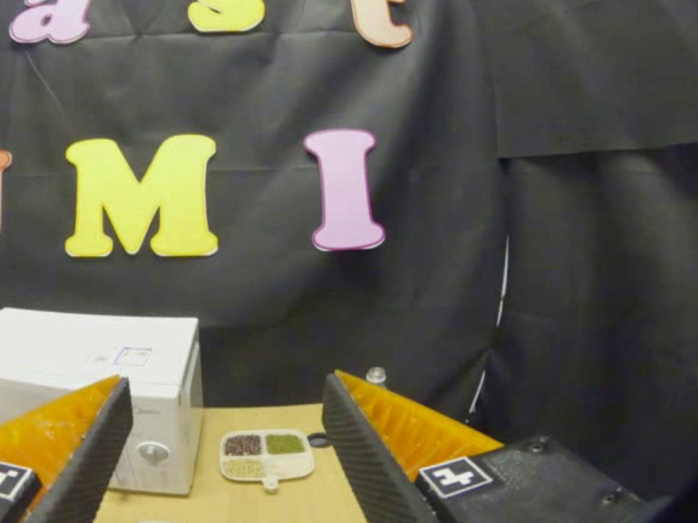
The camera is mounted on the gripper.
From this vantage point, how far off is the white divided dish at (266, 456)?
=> Maybe 22.8 inches.
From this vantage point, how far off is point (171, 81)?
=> Maybe 28.5 inches.
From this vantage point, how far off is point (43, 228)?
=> Maybe 26.2 inches.
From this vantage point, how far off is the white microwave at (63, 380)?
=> Maybe 14.2 inches.
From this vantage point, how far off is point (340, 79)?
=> Maybe 33.0 inches.
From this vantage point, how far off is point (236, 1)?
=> Maybe 28.5 inches.
